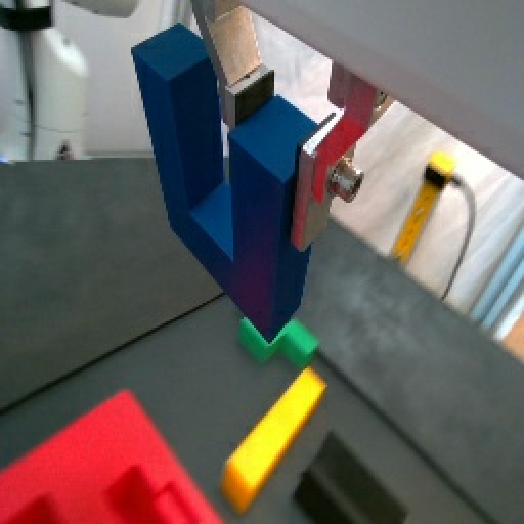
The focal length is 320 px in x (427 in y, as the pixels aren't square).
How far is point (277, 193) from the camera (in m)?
0.122
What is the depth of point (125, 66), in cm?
91.0
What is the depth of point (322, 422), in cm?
50.7
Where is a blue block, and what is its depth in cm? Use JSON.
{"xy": [238, 228], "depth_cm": 15.5}
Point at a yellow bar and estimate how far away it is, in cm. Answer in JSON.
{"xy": [244, 473], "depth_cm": 36.1}
